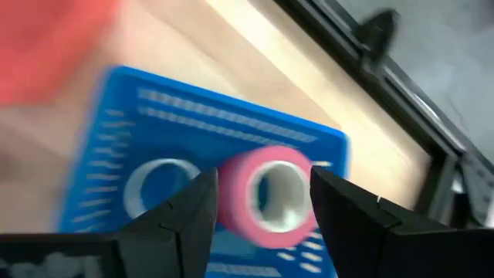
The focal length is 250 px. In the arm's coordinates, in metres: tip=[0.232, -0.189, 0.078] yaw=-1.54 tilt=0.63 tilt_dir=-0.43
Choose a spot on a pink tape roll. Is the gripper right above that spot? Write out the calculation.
Pink tape roll: pixel (276, 227)
Spot straight below the gripper: (241, 183)
Offset right in the picture ~ 0.024 m
Offset up in the picture ~ -0.027 m
Picture right, in the arm's axes = (cos(yaw), sin(yaw)) = (cos(-1.54), sin(-1.54)) = (0.031, -1.000)
Picture up, in the arm's axes = (-sin(yaw), cos(yaw)) = (1.000, 0.031)
Move = offset right * picture right + offset up * picture up = 0.024 * (0.031, -1.000) + (-0.027) * (1.000, 0.031) = (-0.026, -0.025) m
Goal = tip + move = (0.232, -0.189) + (-0.026, -0.025) = (0.206, -0.214) m
Length of the move = sqrt((-0.026)**2 + (-0.025)**2) = 0.036 m
Lined up (within 0.02 m)? 0.036 >= 0.02, so no
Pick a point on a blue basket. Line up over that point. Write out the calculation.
Blue basket: pixel (162, 118)
Spot straight below the gripper: (241, 183)
Offset right in the picture ~ -0.049 m
Offset up in the picture ~ 0.045 m
Picture right, in the arm's axes = (cos(yaw), sin(yaw)) = (cos(-1.54), sin(-1.54)) = (0.031, -1.000)
Picture up, in the arm's axes = (-sin(yaw), cos(yaw)) = (1.000, 0.031)
Move = offset right * picture right + offset up * picture up = -0.049 * (0.031, -1.000) + 0.045 * (1.000, 0.031) = (0.043, 0.050) m
Goal = tip + move = (0.232, -0.189) + (0.043, 0.050) = (0.275, -0.139) m
Length of the move = sqrt(0.043**2 + 0.050**2) = 0.066 m
Lined up to begin with (within 0.02 m)? 0.066 >= 0.02, so no
